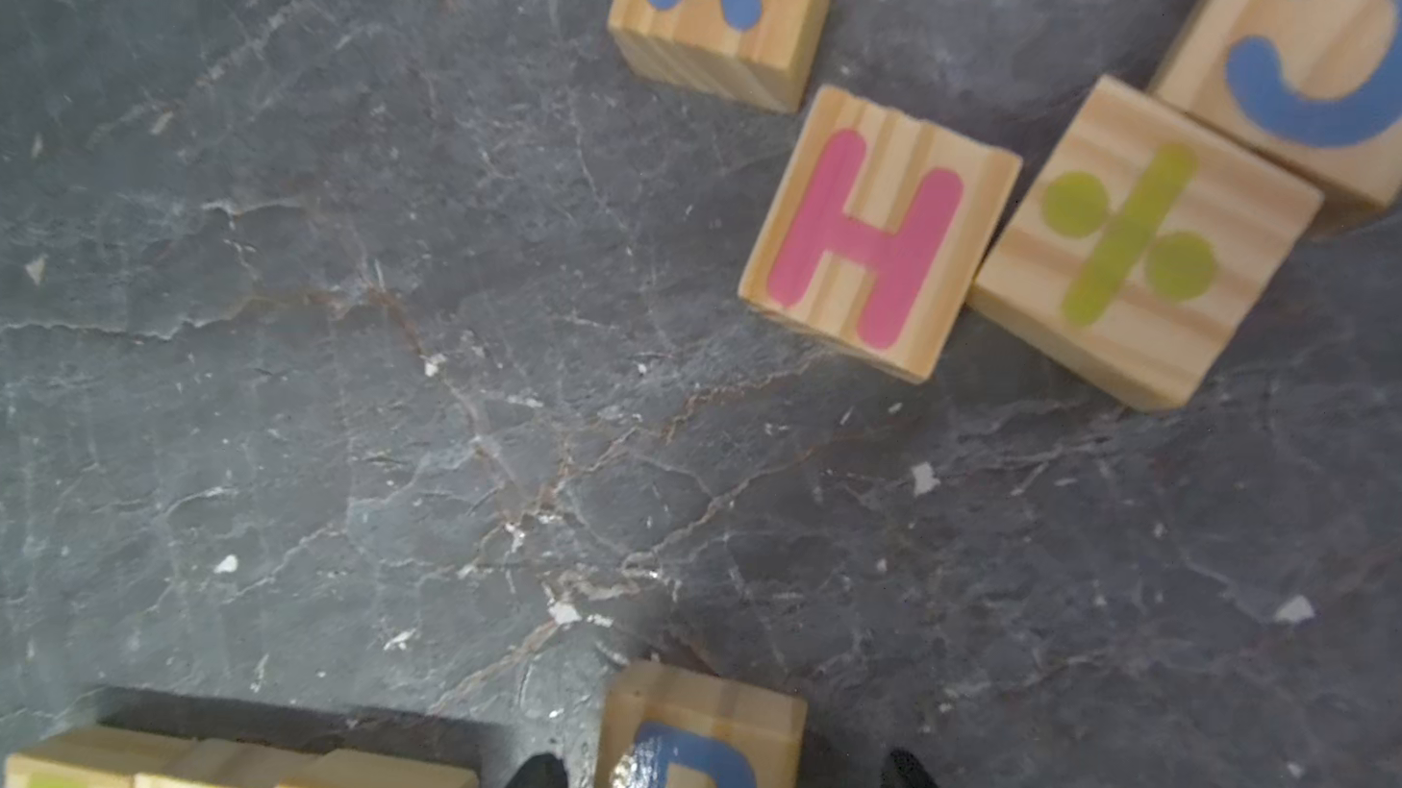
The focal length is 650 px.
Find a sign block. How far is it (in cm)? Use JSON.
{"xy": [1154, 229], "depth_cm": 8.3}
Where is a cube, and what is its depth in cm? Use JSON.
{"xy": [1352, 12], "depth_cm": 8.0}
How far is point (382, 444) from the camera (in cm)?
12.1
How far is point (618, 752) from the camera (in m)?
0.096
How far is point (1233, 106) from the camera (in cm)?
8.2
